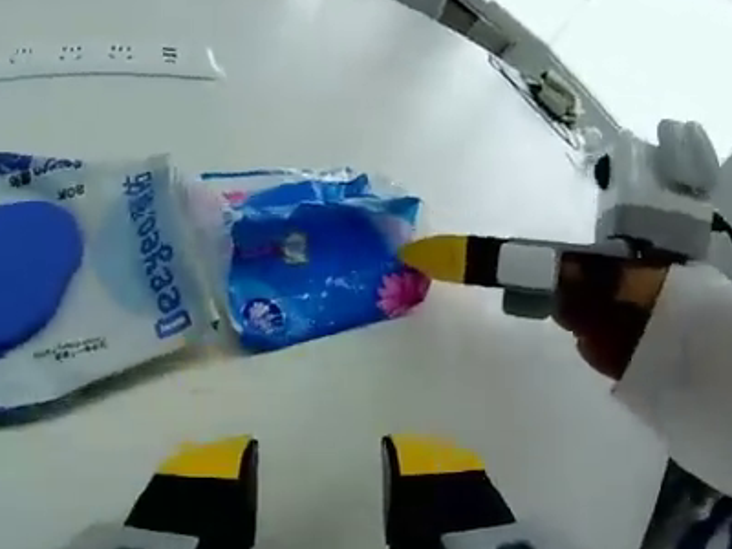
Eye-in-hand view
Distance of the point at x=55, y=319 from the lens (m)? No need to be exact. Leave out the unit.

0.12

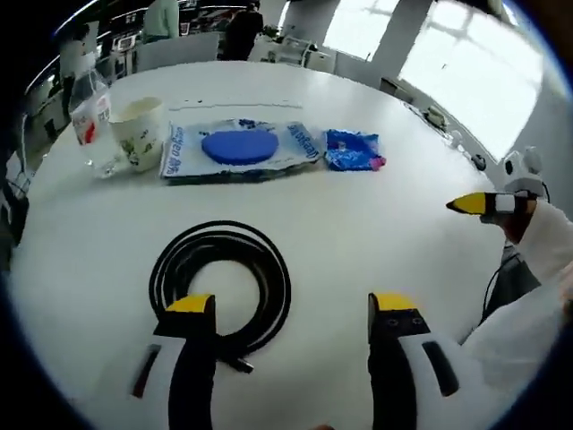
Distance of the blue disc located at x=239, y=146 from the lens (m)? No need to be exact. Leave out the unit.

0.23

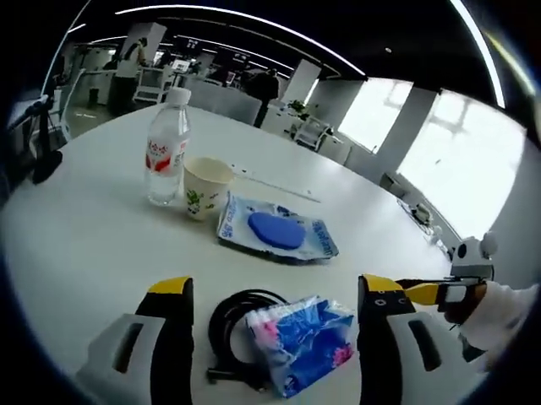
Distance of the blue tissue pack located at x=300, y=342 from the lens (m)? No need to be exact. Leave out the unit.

0.13

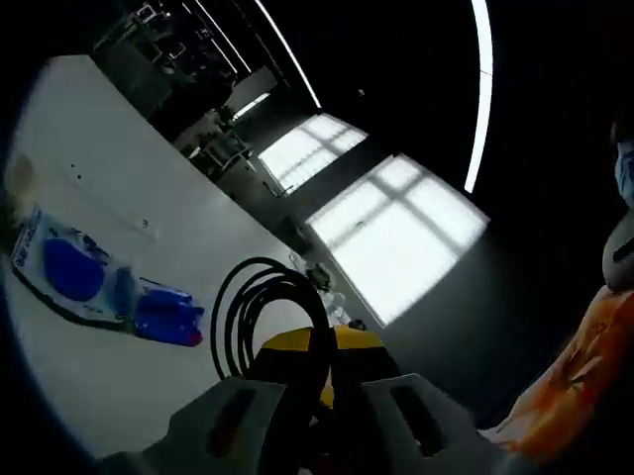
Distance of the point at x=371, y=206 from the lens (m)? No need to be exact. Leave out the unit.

2.67

